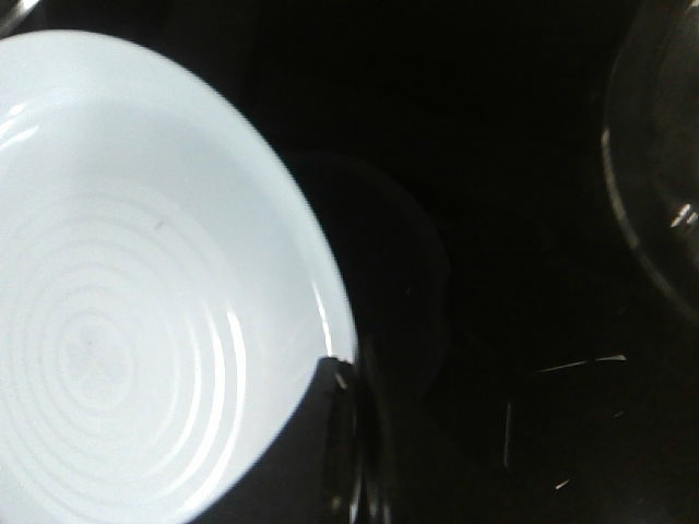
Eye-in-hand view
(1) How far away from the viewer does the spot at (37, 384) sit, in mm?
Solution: About 169 mm.
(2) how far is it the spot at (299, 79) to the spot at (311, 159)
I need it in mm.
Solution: About 35 mm.
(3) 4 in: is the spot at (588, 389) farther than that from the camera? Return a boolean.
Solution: True
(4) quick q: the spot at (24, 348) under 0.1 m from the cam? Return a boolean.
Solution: False
